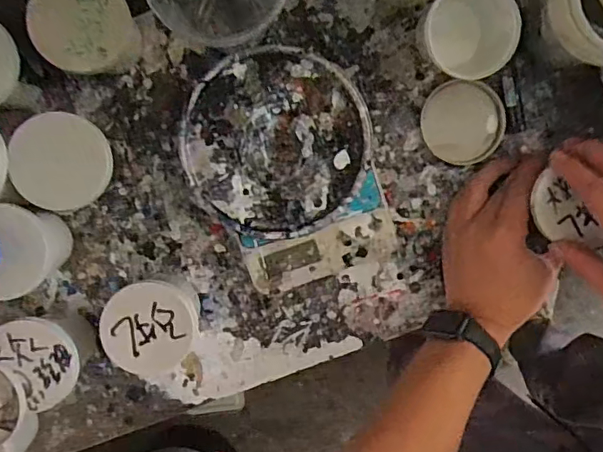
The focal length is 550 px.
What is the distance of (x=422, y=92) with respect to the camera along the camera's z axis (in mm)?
476

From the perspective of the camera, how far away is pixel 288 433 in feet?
4.102

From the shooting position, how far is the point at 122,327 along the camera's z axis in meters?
0.429

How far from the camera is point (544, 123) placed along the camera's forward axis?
0.474 meters

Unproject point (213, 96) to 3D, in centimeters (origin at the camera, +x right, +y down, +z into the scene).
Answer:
(-7.1, -10.6, 44.6)

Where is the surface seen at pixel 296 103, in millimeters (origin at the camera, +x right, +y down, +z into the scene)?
(-4, -100, 444)

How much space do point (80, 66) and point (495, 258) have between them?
0.348 metres

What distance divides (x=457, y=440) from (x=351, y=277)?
164 mm

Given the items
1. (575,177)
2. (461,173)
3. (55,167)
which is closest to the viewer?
(575,177)

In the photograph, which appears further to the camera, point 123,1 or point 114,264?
point 114,264

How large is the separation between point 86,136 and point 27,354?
0.174 meters

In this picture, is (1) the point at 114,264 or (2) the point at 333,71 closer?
(2) the point at 333,71

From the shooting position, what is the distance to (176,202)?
0.493 metres

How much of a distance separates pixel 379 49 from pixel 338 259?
187mm

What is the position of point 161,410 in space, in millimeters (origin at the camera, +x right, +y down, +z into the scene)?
(-129, 171, 510)

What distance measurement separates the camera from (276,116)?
0.446 metres

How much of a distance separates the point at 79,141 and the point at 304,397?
976mm

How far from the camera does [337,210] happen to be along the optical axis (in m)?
0.449

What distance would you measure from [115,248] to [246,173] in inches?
5.70

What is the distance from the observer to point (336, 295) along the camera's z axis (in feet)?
1.628

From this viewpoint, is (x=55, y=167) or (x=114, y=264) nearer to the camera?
(x=55, y=167)

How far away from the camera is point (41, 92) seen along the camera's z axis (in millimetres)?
481

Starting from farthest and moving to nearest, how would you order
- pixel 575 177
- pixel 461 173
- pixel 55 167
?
pixel 461 173 > pixel 55 167 > pixel 575 177
